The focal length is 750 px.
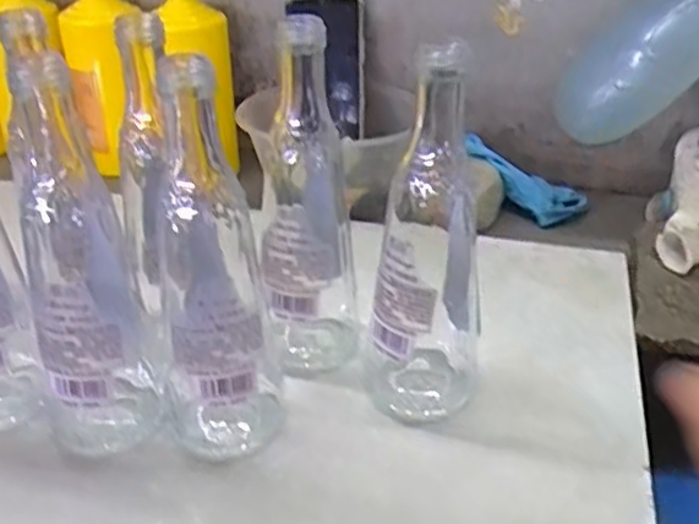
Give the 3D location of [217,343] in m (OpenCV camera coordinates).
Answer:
(-0.067, 0.041, 0.378)

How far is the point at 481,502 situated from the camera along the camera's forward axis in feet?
1.29

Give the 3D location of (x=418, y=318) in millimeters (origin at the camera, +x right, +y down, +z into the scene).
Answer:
(37, 31, 407)

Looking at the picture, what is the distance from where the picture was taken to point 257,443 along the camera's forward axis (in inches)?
16.67

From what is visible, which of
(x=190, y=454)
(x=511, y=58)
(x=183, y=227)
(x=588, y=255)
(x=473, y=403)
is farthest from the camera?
(x=511, y=58)

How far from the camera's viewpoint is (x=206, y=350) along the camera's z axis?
37.7cm

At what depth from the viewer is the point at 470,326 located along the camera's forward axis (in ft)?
1.43

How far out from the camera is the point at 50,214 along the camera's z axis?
0.37 metres

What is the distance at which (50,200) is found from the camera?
0.36 meters

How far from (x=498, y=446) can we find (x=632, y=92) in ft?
1.00

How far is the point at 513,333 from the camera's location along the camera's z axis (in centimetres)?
51.3

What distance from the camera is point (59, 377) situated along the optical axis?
0.39m

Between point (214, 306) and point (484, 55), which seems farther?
point (484, 55)

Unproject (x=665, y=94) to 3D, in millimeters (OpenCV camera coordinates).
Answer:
(242, -128, 572)

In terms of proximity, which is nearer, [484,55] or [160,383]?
[160,383]

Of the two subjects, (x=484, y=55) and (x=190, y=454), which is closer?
(x=190, y=454)

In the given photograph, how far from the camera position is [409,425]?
443mm

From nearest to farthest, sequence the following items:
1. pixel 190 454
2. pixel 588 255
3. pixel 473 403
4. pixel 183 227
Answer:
pixel 183 227, pixel 190 454, pixel 473 403, pixel 588 255

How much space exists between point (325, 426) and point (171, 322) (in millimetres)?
116

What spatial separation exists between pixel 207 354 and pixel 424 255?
0.12 m

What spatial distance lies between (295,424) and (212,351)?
3.49 inches

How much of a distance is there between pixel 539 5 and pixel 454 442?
0.44m

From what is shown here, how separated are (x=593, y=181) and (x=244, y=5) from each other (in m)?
0.41
